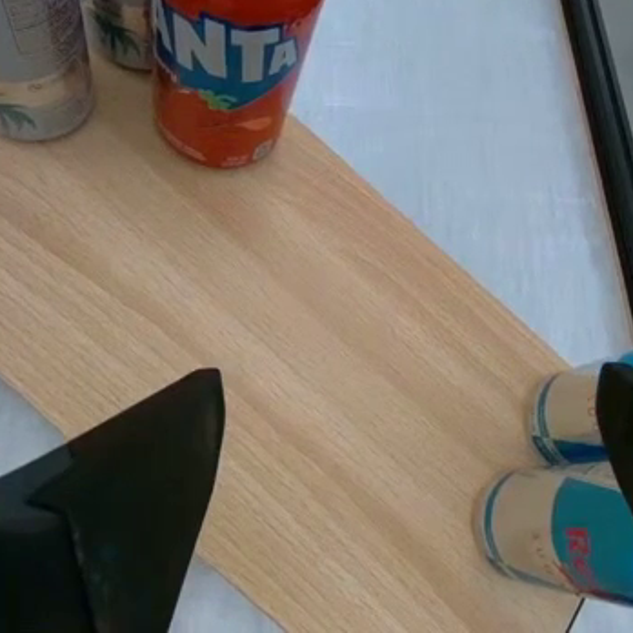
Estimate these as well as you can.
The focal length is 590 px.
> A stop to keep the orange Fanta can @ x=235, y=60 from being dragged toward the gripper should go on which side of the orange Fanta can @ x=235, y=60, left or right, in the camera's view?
right
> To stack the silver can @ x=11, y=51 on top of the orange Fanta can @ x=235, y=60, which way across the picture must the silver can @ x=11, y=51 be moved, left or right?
right
